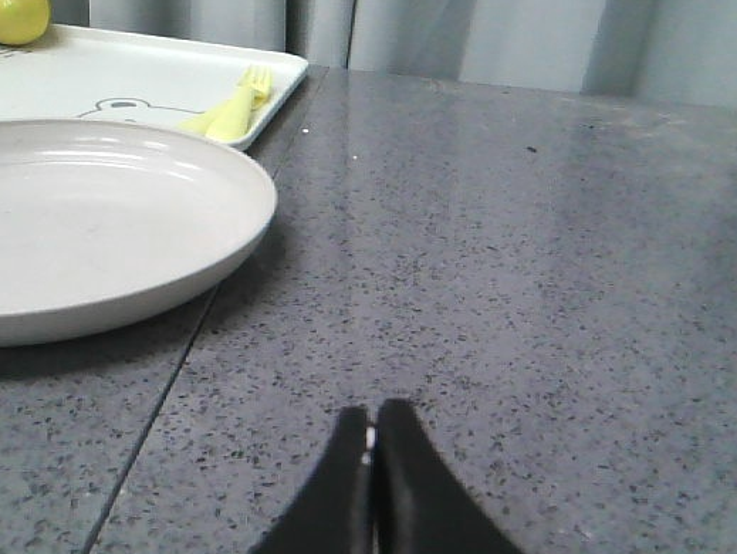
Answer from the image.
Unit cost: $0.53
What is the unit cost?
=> The unit cost is $0.53.
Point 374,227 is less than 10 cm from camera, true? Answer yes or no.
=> No.
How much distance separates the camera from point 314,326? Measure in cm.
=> About 27.4 cm.
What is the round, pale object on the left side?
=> It is a plate or shallow dish.
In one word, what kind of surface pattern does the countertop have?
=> Speckled
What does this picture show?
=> A speckled grey surface holds a round pale dish and a white tray with yellow utensils, with dark gripper tips at the bottom edge.
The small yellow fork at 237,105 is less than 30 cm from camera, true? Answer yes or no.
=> No.
